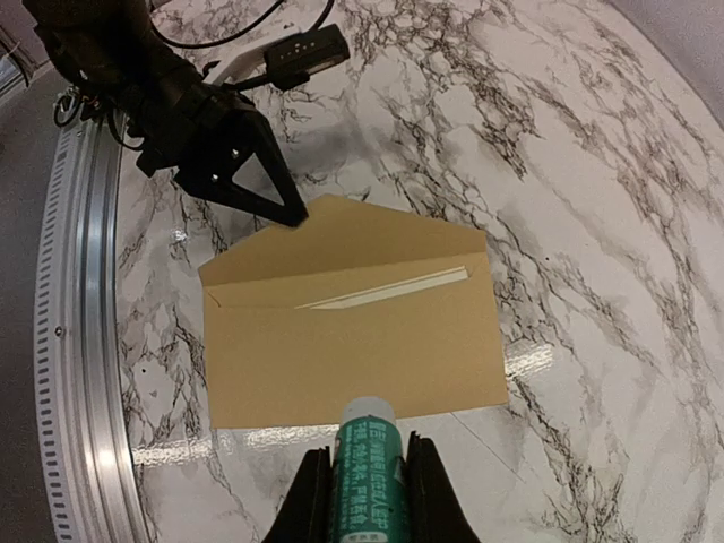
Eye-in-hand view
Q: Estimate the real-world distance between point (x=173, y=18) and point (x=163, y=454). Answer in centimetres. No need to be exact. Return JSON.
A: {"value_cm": 61}
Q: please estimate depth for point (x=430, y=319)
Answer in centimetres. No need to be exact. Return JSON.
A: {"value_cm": 28}
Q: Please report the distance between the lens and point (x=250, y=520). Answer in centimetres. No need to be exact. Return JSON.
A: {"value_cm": 24}
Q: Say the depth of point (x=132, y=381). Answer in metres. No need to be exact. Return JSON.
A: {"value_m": 0.29}
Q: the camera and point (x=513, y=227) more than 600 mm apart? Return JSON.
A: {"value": false}
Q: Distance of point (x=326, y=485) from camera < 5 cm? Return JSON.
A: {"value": false}
